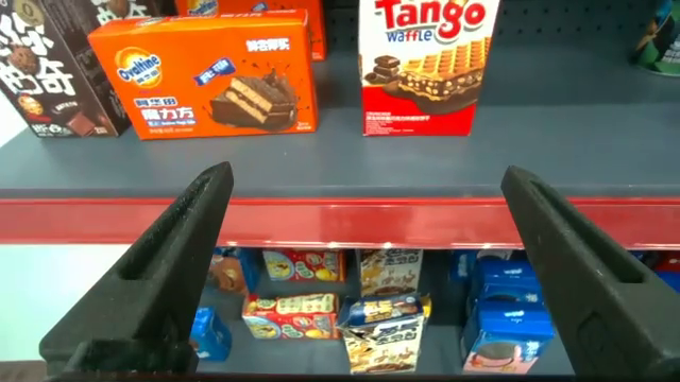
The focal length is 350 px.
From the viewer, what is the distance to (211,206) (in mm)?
106

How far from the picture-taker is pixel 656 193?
0.836 feet

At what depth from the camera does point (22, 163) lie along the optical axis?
0.326 meters

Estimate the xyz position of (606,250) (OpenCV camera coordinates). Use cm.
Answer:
(6.6, 1.3, 8.4)

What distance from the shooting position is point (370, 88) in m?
0.288

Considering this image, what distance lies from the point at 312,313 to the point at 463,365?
0.837ft

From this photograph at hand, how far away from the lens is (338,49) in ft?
1.577

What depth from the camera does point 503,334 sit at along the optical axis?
0.472 m

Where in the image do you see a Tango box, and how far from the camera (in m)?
(420, 64), 0.273 m

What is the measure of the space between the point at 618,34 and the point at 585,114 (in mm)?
218

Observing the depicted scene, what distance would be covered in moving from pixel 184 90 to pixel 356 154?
162 mm

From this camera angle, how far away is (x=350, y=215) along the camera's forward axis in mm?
274

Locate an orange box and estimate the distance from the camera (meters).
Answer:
(207, 74), 0.295 meters

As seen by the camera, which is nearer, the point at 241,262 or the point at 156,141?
the point at 156,141

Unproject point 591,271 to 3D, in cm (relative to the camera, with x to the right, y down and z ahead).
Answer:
(5.8, 1.7, 7.9)

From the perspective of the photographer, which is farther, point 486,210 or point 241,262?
point 241,262

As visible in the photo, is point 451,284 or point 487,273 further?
point 451,284

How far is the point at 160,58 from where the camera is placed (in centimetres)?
28.8

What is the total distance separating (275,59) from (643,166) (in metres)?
0.307
